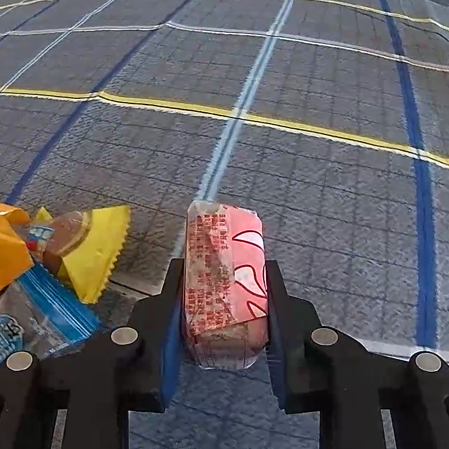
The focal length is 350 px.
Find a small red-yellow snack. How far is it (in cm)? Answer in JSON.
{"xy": [225, 287], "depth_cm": 9.6}
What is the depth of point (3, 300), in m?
0.105
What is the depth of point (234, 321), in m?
0.090
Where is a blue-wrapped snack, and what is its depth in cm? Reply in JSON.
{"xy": [36, 315], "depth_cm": 10.6}
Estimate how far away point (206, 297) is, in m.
0.095
